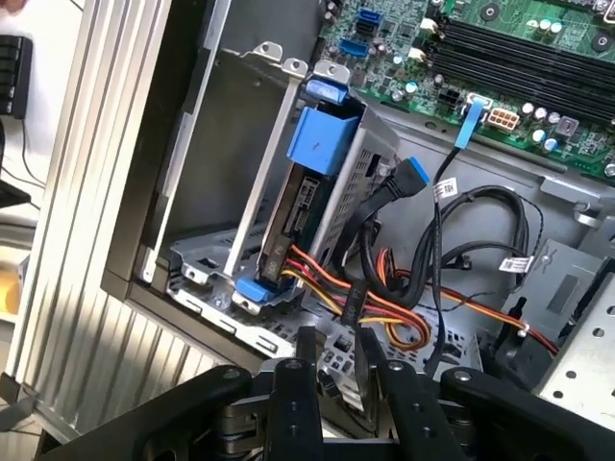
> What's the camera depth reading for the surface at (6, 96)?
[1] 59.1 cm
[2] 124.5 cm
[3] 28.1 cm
1
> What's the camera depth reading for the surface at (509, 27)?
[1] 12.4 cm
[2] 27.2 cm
2
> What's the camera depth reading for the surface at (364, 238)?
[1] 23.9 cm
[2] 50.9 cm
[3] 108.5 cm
1
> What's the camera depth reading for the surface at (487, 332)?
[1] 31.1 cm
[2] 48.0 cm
1
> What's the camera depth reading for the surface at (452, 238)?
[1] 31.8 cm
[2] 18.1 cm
1
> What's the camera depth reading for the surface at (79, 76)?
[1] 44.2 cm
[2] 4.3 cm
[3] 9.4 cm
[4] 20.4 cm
1
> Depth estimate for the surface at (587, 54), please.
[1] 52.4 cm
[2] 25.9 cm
2
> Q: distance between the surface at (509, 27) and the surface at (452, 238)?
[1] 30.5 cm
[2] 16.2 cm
2
